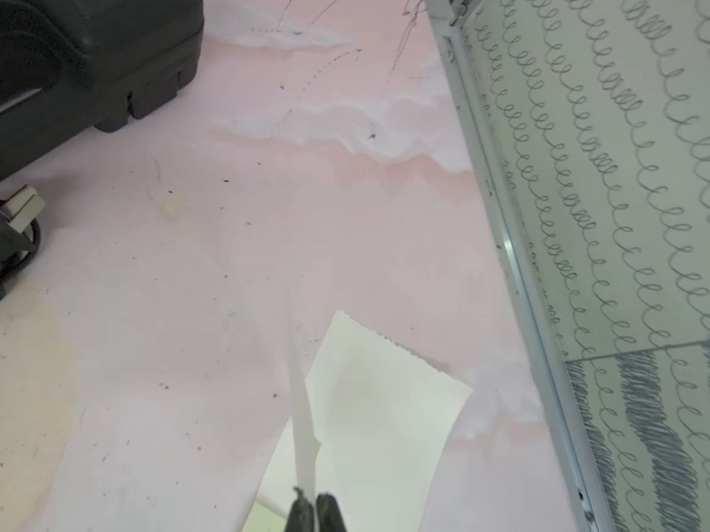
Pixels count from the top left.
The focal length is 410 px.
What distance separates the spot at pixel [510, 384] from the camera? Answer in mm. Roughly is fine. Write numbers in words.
two hundred seventy-five millimetres
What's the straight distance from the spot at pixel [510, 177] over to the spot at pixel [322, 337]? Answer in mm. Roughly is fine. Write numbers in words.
two hundred sixty-three millimetres
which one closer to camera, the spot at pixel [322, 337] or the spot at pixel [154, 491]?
the spot at pixel [154, 491]
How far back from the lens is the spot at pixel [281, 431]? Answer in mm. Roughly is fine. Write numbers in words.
two hundred three millimetres
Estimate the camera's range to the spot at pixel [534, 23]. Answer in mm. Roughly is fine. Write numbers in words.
three hundred seventy-one millimetres
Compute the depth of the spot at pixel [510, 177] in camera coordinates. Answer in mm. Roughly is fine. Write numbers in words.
four hundred three millimetres
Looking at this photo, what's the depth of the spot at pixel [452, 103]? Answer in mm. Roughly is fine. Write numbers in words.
three hundred thirty-four millimetres
